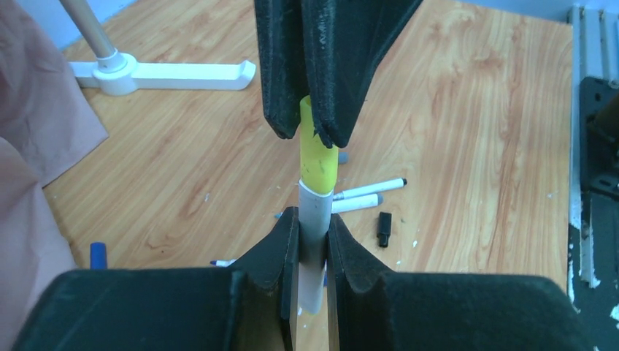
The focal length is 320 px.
Let me know the depth of point 119,240.
A) 30.6 cm B) 51.6 cm C) 18.1 cm
A

Depth estimate for point 286,121, please.
A) 4.0 cm B) 8.6 cm
B

what's the real distance point 511,155 to point 74,129
A) 24.1 cm B) 35.3 cm C) 51.7 cm D) 16.5 cm
C

Judging from the image, how far is point 73,315 from point 119,240?
A) 7.7 cm B) 15.8 cm C) 32.5 cm D) 3.7 cm
C

Does the gap between the lens and point 272,180 exceed 55 cm?
A) No B) Yes
A

Which one is less deep in the scene, point 222,188 or point 73,315?
A) point 222,188 B) point 73,315
B

